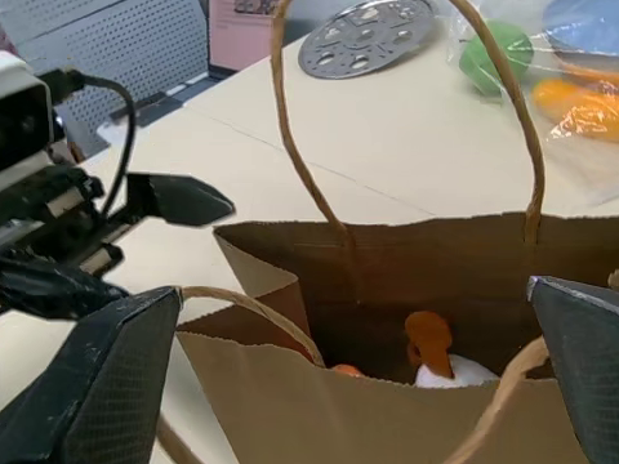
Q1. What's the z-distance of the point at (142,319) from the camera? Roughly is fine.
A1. Looks like 0.08 meters.

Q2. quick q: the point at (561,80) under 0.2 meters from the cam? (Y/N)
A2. N.

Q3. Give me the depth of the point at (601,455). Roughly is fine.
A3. It's 0.08 meters away.

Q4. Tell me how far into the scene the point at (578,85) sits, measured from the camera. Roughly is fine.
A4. It's roughly 0.45 meters from the lens.

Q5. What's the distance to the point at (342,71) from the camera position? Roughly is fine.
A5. Looks like 0.69 meters.

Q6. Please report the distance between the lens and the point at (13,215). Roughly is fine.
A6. The depth is 0.25 meters.

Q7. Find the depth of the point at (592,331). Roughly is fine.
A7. I'd say 0.08 meters.

